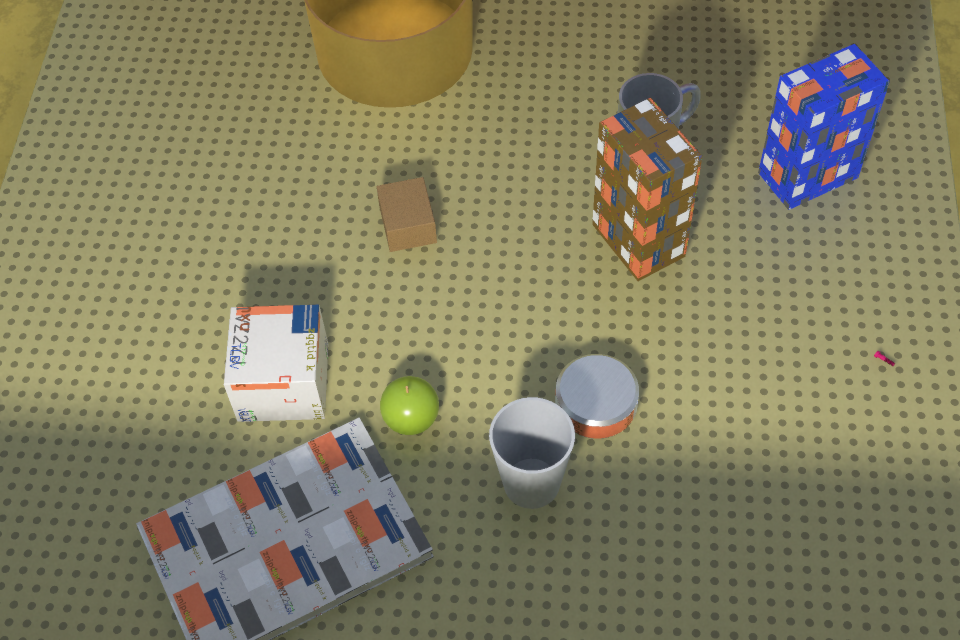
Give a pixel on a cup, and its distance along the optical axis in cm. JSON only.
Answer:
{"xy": [531, 448], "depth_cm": 137.7}

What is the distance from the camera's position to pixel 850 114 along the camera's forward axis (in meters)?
1.452

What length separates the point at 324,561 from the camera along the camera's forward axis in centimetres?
132.4

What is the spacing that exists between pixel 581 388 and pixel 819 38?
0.601 meters

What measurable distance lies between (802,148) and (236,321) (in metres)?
0.625

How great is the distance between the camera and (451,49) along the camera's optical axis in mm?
1615

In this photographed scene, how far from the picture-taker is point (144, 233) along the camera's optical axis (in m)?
1.563

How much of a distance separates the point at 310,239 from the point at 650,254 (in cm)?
38.3

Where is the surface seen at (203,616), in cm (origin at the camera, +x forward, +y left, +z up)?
(129.7, 26.1, -28.0)

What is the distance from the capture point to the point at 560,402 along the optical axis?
1393 millimetres

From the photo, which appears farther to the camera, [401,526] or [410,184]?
[410,184]

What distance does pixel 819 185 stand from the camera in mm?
1543

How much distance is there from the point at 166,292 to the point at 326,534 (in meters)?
0.359

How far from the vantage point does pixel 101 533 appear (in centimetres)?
136.6

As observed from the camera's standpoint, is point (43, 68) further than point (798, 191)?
Yes

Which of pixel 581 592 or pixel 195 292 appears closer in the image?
pixel 581 592

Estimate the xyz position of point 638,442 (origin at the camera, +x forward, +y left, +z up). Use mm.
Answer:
(1403, -162, -125)

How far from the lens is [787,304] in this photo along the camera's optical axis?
1.487 metres

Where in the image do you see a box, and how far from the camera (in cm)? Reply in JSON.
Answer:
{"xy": [821, 125], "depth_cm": 144.0}
